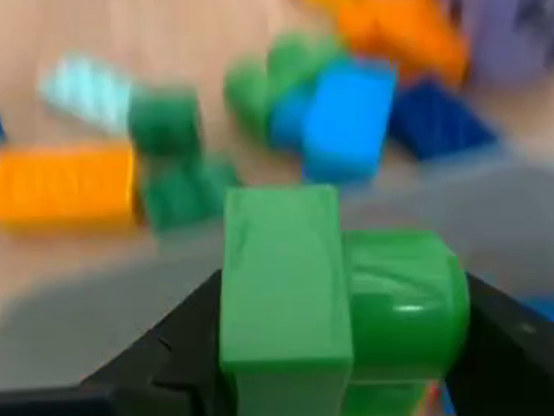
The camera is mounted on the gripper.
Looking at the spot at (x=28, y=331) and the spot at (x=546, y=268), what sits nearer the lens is the spot at (x=28, y=331).
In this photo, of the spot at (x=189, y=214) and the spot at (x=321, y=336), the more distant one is the spot at (x=189, y=214).
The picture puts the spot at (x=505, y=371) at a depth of 7.4cm.
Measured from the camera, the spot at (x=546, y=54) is 27.5cm away.
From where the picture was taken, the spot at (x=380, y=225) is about 17.9cm away.
